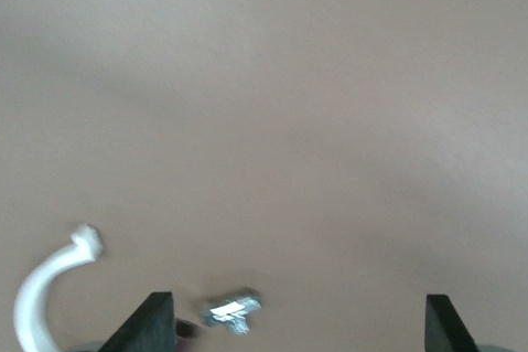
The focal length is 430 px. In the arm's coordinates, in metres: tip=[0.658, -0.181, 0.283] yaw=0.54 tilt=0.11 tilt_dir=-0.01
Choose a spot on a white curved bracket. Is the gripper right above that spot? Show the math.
White curved bracket: at (34, 338)
Spot straight below the gripper: (290, 175)
Offset right in the image ≈ -0.268 m
Offset up in the image ≈ -0.160 m
Image right, in the arm's axes = (cos(yaw), sin(yaw)) = (cos(0.54), sin(0.54)) = (0.858, 0.514)
Image up, in the arm's axes = (-sin(yaw), cos(yaw)) = (-0.514, 0.858)
Move = offset right × image right + offset up × image up = -0.268 × (0.858, 0.514) + (-0.160) × (-0.514, 0.858) = (-0.148, -0.275) m
New position = tip + move = (0.658, -0.181) + (-0.148, -0.275) = (0.510, -0.456) m
Length of the move = √((-0.148)² + (-0.275)²) = 0.312 m
Lined up (within 0.02 m)? 0.312 ≥ 0.02, so no
